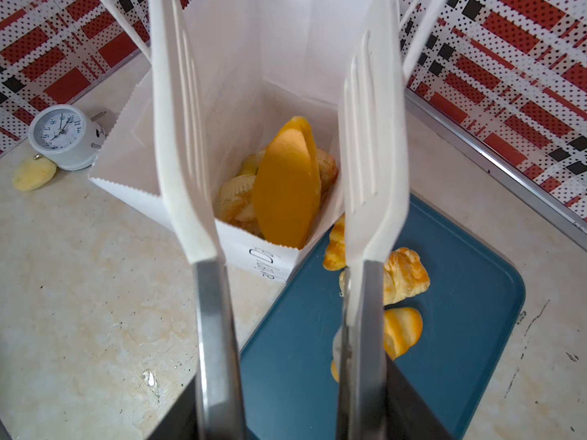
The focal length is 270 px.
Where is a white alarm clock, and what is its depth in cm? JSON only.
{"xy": [64, 135], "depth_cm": 40.8}
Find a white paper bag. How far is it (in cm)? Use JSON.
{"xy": [263, 16], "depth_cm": 25.1}
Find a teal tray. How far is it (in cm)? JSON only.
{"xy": [470, 306], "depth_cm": 37.4}
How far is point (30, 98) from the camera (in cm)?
47.3
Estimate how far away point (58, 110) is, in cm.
41.1
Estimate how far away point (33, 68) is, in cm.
45.1
